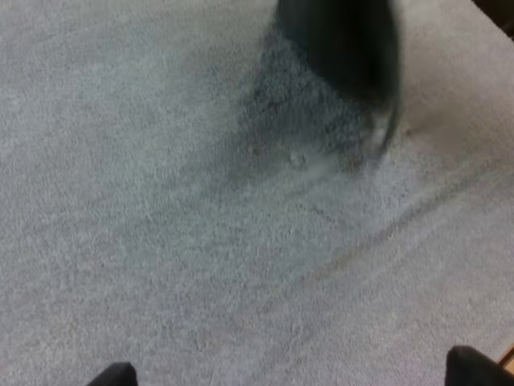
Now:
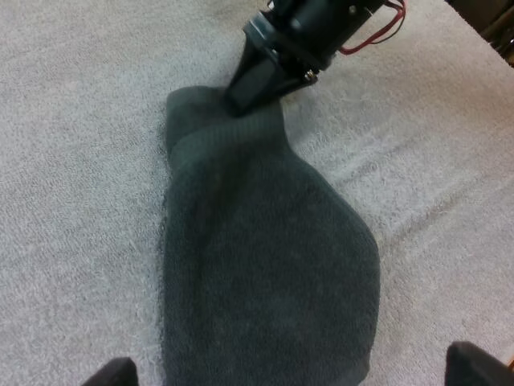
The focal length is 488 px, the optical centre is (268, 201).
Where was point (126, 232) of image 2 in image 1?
[143, 205]
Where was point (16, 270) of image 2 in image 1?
[39, 237]
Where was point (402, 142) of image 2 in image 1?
[413, 126]
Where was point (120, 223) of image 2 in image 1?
[137, 197]
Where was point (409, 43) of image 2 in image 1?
[421, 30]
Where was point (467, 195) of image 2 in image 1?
[477, 178]
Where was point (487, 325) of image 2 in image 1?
[494, 306]
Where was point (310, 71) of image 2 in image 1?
moved
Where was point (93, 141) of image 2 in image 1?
[113, 119]
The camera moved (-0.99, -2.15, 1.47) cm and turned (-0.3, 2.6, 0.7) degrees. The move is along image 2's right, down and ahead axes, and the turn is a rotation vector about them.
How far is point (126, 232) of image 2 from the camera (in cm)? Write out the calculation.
Same point in image 1: (143, 205)
Lens distortion: small
Without the rotation = (143, 205) rotated by (0.3, -2.6, -0.7) degrees = (119, 204)
Parallax in y = 204 − 232 = -28 px
Pixels from centre = 204 − 201 = 3 px
Depth = (focal length × move down − pixels from centre × move ahead) ÷ parallax = (488 × (-2.15) − 3 × 1.47) ÷ (-28) = (-1049.2 − 4.41) ÷ (-28) = -1053.61 ÷ (-28) = 37.6 cm
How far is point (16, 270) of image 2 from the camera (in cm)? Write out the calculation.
Same point in image 1: (39, 237)
Lens distortion: small
Without the rotation = (39, 237) rotated by (0.3, -2.6, -0.7) degrees = (12, 238)
Parallax in y = 238 − 270 = -32 px
Pixels from centre = 238 − 201 = 37 px
Depth = (focal length × move down − pixels from centre × move ahead) ÷ parallax = (488 × (-2.15) − 37 × 1.47) ÷ (-32) = (-1049.2 − 54.39) ÷ (-32) = -1103.59 ÷ (-32) = 34.5 cm
